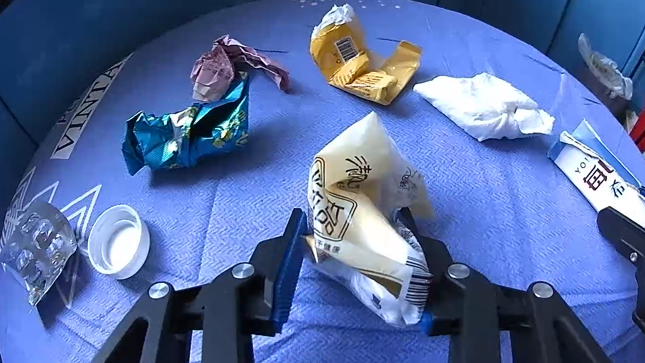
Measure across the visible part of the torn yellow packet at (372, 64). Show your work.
Physical span ≈ 7.5 cm
Edges: (313, 29), (405, 84)
Span in pixels = √((405 - 313)² + (84 - 29)²) = 107 px
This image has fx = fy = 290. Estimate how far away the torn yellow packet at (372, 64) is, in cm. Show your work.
Distance = focal length · physical span / span in pixels = 290 · 7.5 / 107 = 20.3 cm
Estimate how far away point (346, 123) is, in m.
0.180
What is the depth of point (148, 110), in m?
0.190
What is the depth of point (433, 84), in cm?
17.6
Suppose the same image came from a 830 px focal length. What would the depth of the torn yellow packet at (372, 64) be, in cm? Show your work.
Distance = focal length · physical span / span in pixels = 830 · 7.5 / 107 = 58.2 cm
